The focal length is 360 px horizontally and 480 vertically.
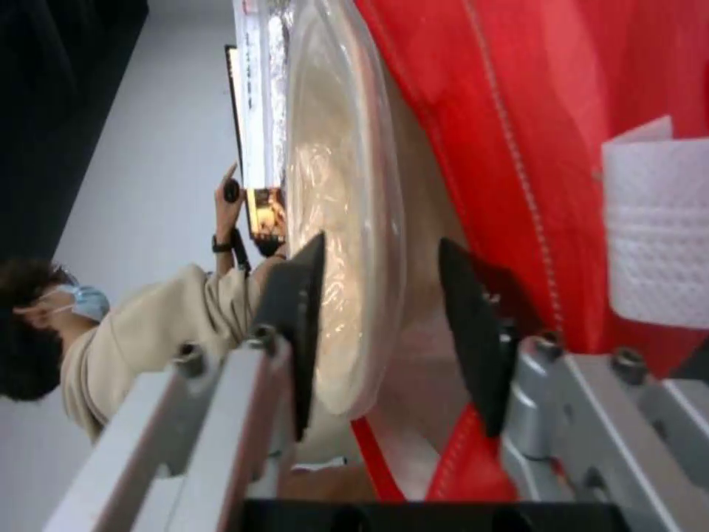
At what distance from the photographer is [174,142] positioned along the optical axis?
3927 mm

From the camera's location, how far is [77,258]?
10.739 ft

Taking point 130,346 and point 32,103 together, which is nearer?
point 130,346

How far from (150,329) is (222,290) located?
0.158m

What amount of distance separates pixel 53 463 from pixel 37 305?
2274 millimetres

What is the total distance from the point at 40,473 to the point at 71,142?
2.450m

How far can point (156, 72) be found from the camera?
4.299 meters

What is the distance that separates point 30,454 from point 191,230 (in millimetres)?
1774

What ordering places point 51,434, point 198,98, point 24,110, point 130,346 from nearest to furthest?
1. point 130,346
2. point 51,434
3. point 24,110
4. point 198,98

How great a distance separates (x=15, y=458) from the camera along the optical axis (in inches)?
94.33

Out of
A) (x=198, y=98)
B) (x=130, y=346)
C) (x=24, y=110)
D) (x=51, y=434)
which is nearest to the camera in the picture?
(x=130, y=346)

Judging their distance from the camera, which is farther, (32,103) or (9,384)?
(32,103)

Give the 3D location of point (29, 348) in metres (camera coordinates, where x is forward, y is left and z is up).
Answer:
(0.786, 0.723, -0.138)

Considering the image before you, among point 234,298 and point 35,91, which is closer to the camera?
point 234,298

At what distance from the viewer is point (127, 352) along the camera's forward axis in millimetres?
741

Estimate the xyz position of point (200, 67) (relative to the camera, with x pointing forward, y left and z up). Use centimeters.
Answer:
(439.1, 189.2, 183.0)

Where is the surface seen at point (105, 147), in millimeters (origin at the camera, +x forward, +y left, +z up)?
(3797, 2663, 949)

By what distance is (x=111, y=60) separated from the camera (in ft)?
13.606

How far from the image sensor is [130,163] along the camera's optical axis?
147.76 inches

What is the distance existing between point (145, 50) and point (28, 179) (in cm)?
191.2

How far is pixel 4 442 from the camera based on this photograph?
7.955ft

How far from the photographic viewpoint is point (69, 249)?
330.7 cm

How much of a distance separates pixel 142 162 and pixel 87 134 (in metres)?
0.639
